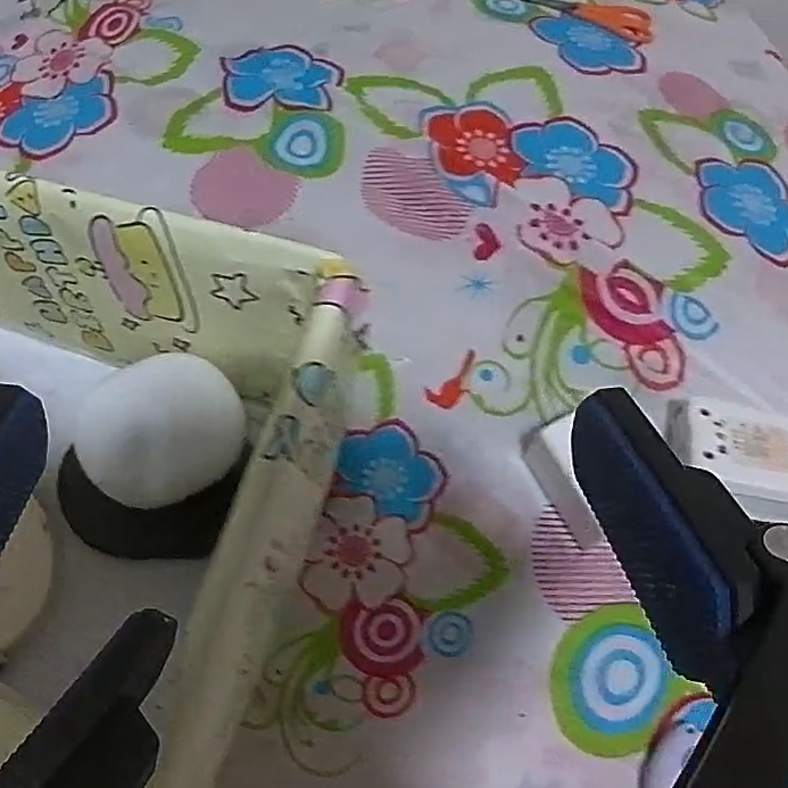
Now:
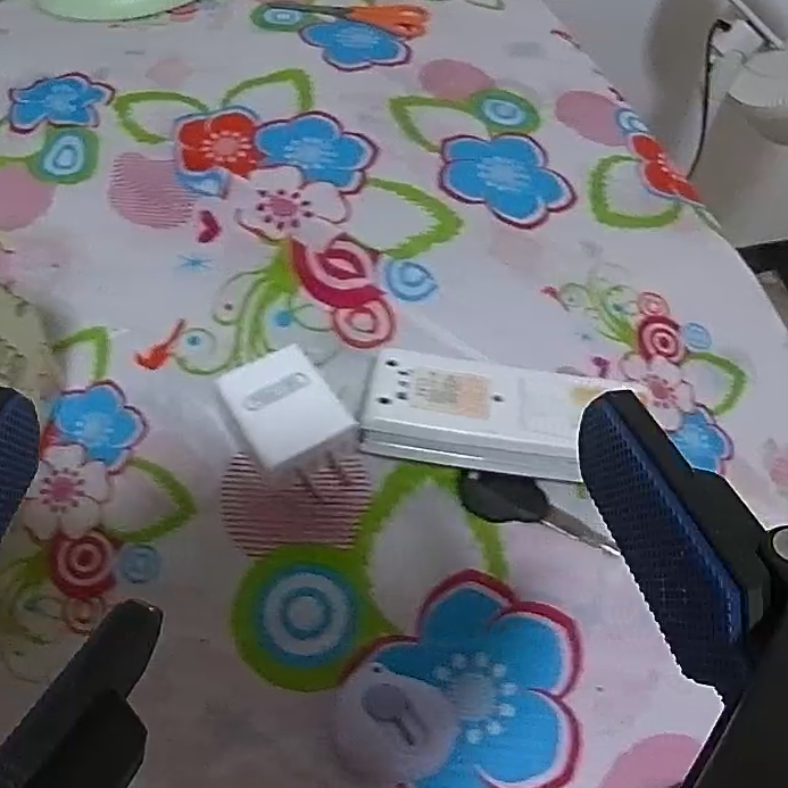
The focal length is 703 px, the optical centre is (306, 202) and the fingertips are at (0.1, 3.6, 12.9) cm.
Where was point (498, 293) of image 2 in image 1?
[768, 335]
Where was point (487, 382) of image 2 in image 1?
[787, 435]
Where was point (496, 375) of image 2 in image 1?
out of view
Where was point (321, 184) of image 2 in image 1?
[590, 202]
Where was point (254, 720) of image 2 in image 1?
out of view
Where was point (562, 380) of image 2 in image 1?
out of view
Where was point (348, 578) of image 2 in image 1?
[659, 638]
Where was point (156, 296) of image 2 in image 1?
[439, 321]
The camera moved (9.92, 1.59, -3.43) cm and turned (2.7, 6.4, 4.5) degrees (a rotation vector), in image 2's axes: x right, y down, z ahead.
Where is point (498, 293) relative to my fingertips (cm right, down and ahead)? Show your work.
Match in image 1: (768, 335)
Lens distortion: too large to triangulate
Depth by eye ≈ 33.0 cm
Right of the camera ≈ 9.3 cm
Down from the camera ≈ 4.4 cm
From the fingertips = (right, down, depth) - fingertips = (9.3, 4.4, 33.0) - (0.1, 3.6, 12.9) = (9.2, 0.8, 20.1) cm
If I closed now, would that point be between the fingertips? no
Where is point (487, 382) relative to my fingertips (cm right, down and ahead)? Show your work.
Match in image 1: (787, 435)
Lens distortion: too large to triangulate
Depth by eye ≈ 26.8 cm
Right of the camera ≈ 7.2 cm
Down from the camera ≈ 7.2 cm
From the fingertips = (right, down, depth) - fingertips = (7.2, 7.2, 26.8) - (0.1, 3.6, 12.9) = (7.1, 3.6, 13.9) cm
If I closed now, would that point be between the fingertips? no
